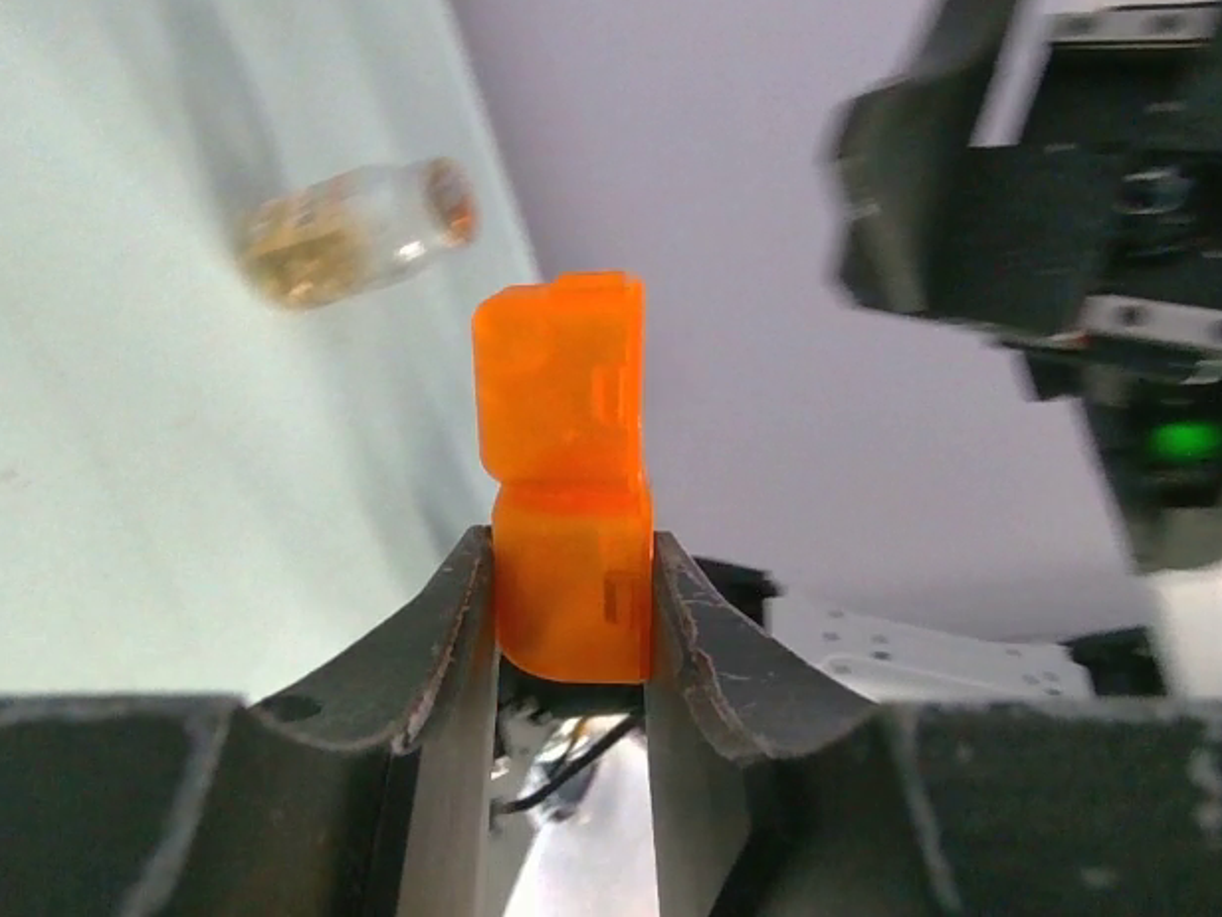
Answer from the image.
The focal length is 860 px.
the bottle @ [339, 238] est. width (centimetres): 4.8
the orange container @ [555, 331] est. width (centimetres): 2.0
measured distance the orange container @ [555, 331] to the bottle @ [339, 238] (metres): 0.267
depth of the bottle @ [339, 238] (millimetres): 352
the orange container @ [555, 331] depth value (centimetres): 11.4
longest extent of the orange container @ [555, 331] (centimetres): 5.7
